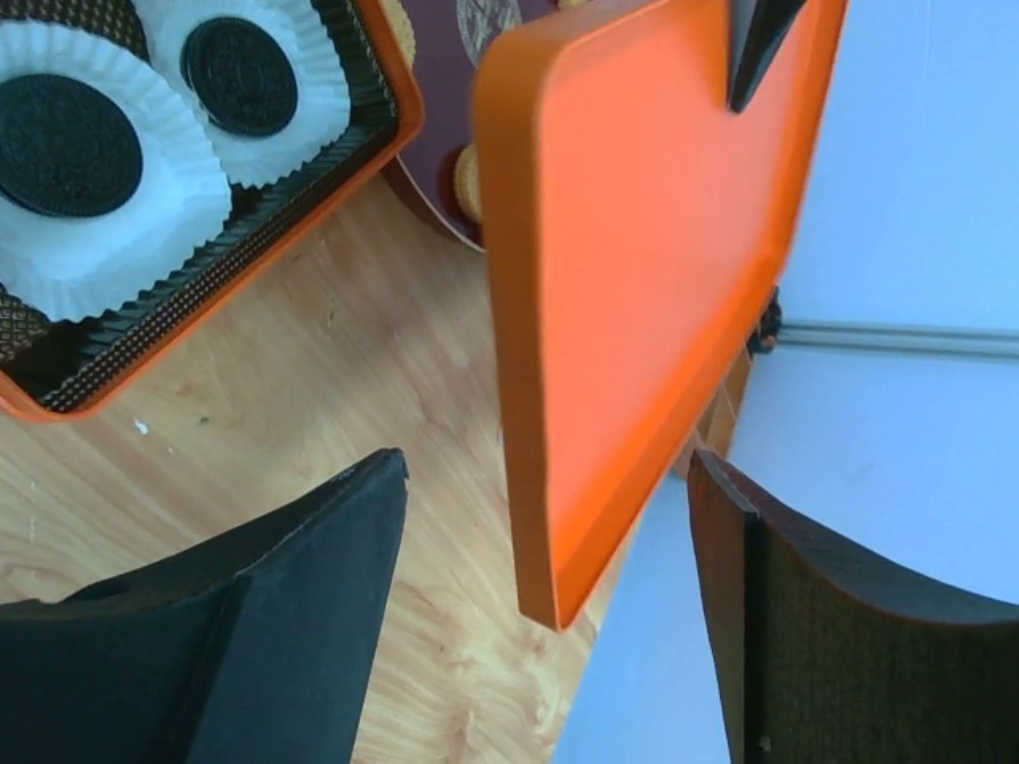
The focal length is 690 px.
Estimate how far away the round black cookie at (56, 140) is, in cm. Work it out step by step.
True size ≈ 4.5 cm
Edges: (56, 75), (56, 217)
Size in the image = 217 − 75 = 142 px
Distance from the camera = focal length × true size / size in the image = 690 × 4.5 / 142 = 21.9 cm
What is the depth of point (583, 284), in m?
0.20
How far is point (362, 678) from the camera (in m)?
0.12
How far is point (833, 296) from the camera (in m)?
0.86
